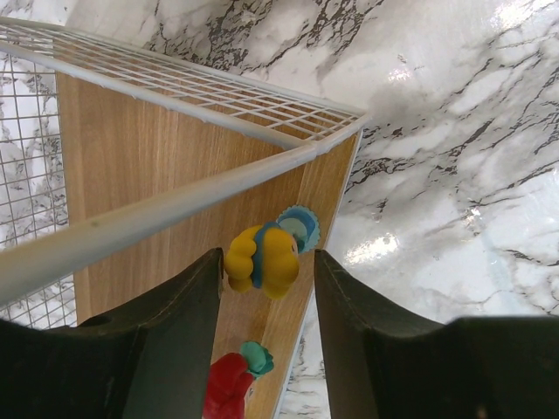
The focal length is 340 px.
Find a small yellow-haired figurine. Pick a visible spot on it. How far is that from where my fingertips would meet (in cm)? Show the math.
Where the fingertips would meet: at (267, 256), depth ≈ 14.9 cm
Small yellow-haired figurine: at (260, 257), depth ≈ 13.6 cm
Forward = object depth - fingertip depth = 13.6 - 14.9 = -1.3 cm
Right of the fingertips ≈ -0.2 cm
Down from the fingertips ≈ -0.1 cm
Straight-line distance = sqrt(forward^2 + right^2 + down^2) = sqrt((-1.3)^2 + (-0.2)^2 + (-0.1)^2) = 1.3 cm
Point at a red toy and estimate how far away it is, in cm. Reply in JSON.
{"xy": [230, 381], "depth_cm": 18.5}
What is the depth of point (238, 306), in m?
0.21
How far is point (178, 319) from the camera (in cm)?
8.7
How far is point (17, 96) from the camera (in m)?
0.24
